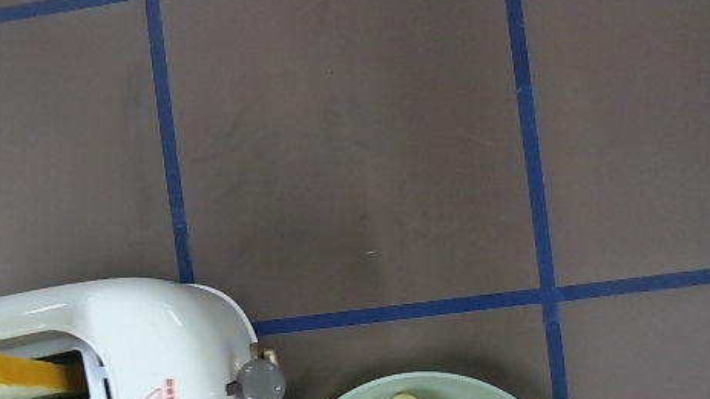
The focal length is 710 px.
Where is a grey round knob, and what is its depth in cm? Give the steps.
Location: (261, 382)
Edge pixels: (235, 383), (284, 383)
Span in the image = 284 - 235 = 49 px
Actual span ≈ 2.4 cm
Depth = focal length × actual span / span in the image = 710 × 2.4 / 49 = 34.8 cm
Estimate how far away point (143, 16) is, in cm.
48.5
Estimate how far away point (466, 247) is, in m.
0.47
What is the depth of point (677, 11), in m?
0.45
